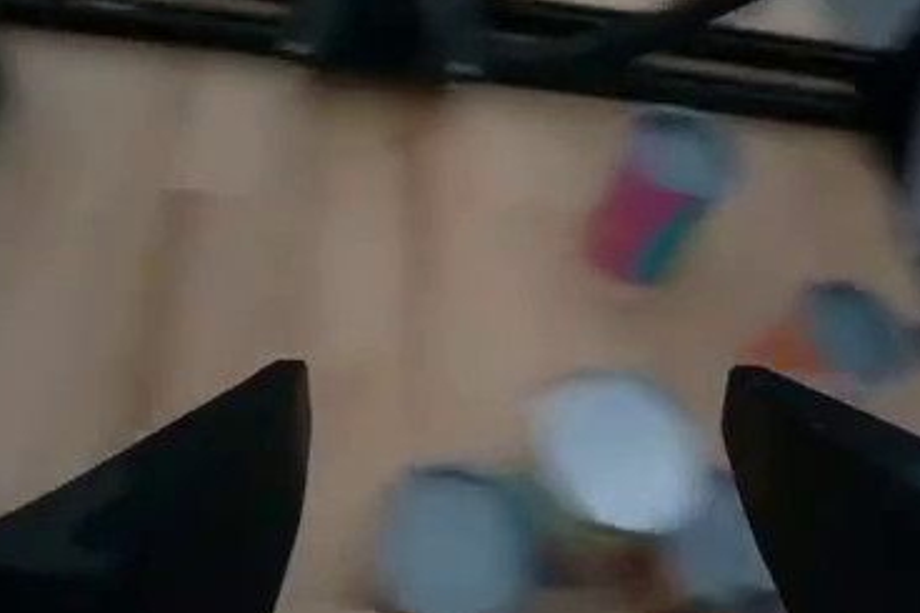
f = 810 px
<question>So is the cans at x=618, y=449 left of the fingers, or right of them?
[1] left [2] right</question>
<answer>2</answer>
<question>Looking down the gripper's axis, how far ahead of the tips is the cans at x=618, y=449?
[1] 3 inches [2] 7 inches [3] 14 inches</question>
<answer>2</answer>
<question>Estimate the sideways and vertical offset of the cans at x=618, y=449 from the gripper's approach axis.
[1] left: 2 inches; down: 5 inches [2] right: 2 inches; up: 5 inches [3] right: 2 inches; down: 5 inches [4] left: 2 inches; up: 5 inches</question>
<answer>3</answer>
